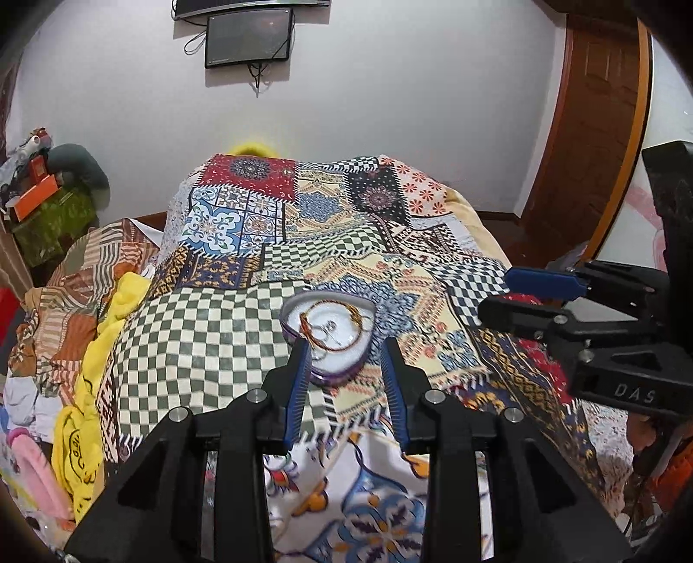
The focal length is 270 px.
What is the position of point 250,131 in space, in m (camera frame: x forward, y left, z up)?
(1.134, 0.491, 0.744)

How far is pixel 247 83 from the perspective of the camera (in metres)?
0.956

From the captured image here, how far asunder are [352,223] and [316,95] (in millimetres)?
997

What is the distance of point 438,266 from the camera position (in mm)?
406

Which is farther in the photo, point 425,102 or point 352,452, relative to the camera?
point 425,102

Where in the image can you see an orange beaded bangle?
(335, 323)

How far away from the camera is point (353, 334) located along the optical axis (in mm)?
265

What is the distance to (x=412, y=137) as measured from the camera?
53.85 inches

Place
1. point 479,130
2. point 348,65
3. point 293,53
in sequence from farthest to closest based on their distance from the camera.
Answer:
point 479,130 → point 348,65 → point 293,53

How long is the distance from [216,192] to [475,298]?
0.524 meters

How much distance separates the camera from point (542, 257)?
5.189 ft

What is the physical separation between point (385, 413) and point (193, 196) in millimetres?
526

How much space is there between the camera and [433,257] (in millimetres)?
444

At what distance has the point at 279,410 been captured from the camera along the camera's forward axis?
0.074 meters

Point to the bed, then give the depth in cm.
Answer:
(208, 346), 24.5 cm

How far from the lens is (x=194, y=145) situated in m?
1.081

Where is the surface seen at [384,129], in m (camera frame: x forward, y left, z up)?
(1.305, -0.206, 0.833)

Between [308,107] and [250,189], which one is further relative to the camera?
[308,107]

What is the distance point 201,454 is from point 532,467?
0.098 meters
